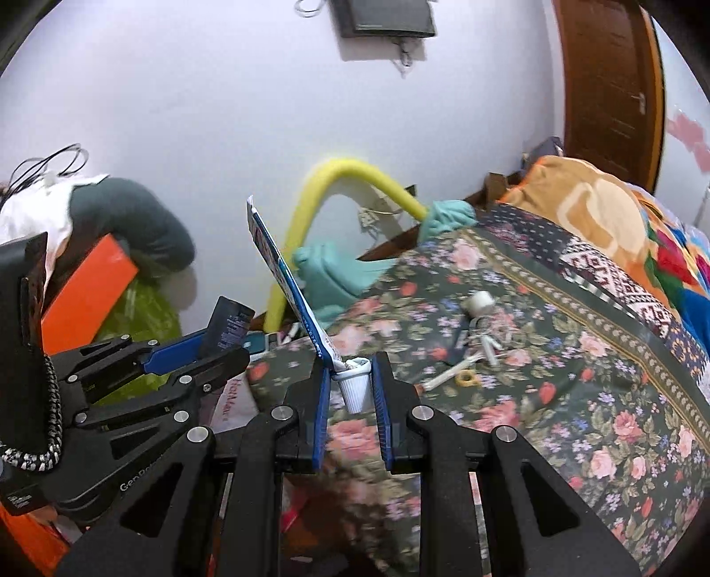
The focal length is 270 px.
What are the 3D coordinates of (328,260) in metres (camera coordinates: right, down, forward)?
(-0.051, -0.094, 0.786)

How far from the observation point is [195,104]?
0.535m

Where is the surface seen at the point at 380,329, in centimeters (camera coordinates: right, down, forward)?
(4.5, 4.9, 36.0)

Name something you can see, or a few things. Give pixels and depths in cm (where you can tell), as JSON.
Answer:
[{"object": "bottle", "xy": [230, 326], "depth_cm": 15.6}, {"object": "orange box", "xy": [84, 298]}]

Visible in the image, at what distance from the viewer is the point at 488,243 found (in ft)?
1.452

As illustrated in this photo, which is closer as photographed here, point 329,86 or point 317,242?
point 329,86

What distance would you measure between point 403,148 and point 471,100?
1.847ft

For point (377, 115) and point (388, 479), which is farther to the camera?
point (377, 115)

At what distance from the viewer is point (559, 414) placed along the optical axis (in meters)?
0.236

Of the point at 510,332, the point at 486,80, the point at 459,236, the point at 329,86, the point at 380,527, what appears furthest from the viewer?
the point at 486,80

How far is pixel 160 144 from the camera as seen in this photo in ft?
1.777

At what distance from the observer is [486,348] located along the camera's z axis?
1.012 feet

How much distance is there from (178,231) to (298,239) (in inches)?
16.38

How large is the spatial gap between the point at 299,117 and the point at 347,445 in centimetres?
86.3

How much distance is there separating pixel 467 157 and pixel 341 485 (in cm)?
150.2

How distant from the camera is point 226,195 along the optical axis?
73.9 centimetres

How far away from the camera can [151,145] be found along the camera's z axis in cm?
52.6

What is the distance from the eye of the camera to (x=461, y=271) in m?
0.431
